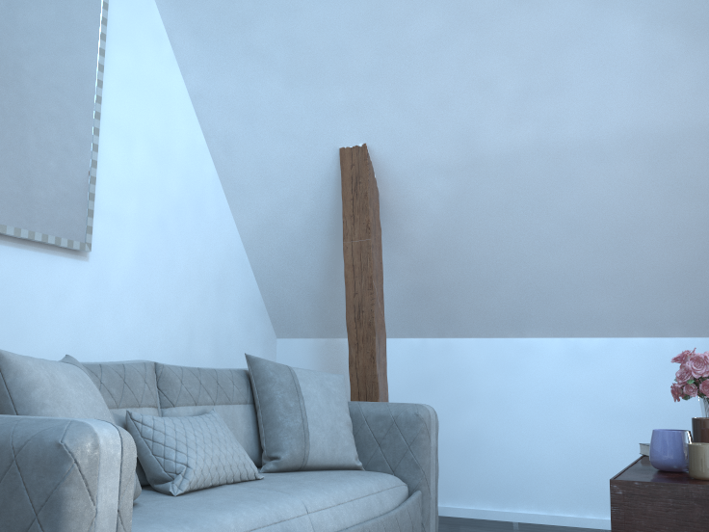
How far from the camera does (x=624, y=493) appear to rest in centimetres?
200

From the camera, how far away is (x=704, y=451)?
2.06 meters

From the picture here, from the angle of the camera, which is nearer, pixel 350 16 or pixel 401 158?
pixel 350 16

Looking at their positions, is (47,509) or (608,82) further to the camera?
(608,82)

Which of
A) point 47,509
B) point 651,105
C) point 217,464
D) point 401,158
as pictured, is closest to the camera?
point 47,509

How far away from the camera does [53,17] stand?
3475 mm

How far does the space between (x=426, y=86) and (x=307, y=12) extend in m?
0.65

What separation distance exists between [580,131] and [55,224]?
2306 mm

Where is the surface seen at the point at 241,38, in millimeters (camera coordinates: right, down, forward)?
(-551, -1109, 4127)

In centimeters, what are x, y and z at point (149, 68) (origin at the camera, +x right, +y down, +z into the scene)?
(-99, -95, 411)

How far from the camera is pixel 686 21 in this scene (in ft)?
11.3

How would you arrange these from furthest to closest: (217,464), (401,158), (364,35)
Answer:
1. (401,158)
2. (364,35)
3. (217,464)

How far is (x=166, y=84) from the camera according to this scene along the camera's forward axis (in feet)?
13.9

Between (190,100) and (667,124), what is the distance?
234cm

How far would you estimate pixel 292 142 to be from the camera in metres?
4.37

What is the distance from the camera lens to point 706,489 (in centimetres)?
193

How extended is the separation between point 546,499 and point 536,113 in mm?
1987

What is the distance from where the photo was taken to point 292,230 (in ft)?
15.4

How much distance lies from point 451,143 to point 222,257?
56.1 inches

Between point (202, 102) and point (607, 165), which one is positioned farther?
point (202, 102)

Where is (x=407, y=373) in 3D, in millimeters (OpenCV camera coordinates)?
(301, 603, 4824)

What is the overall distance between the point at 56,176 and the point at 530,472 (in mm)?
2764

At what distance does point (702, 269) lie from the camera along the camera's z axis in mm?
4026
